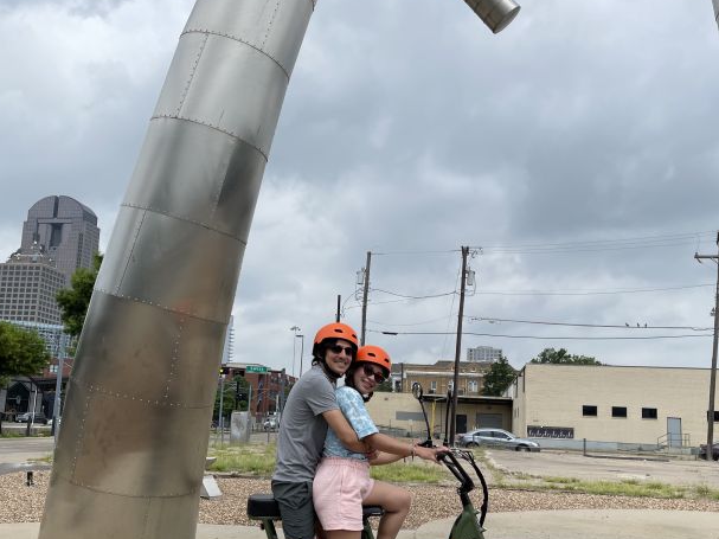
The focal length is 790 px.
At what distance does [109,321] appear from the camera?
17.6ft

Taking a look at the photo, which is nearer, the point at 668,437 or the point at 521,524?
the point at 521,524

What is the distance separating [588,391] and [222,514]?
50.2 m

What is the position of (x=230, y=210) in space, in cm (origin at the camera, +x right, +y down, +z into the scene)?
(-94, -43, 573)

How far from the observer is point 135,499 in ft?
16.9

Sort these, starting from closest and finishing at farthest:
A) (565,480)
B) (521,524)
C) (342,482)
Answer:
(342,482)
(521,524)
(565,480)

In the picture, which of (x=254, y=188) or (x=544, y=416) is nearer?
(x=254, y=188)

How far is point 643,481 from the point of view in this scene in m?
20.3

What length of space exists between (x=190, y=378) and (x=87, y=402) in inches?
27.9

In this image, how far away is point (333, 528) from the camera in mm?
3710

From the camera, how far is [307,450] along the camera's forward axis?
387 cm

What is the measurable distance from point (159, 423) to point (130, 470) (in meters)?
0.36

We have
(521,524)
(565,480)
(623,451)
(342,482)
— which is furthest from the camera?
(623,451)

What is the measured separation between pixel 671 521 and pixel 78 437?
7697mm

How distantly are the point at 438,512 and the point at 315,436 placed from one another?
7926 millimetres

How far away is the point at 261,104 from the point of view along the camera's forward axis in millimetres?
6019

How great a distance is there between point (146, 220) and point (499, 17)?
685cm

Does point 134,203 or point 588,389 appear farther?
point 588,389

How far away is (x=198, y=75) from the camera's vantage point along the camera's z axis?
593 cm

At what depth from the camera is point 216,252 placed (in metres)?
5.62

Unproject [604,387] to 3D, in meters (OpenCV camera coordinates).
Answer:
(17.29, 8.41, 56.54)

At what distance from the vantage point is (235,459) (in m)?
21.9

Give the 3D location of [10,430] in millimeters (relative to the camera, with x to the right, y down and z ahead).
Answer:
(-24112, 11098, 52779)
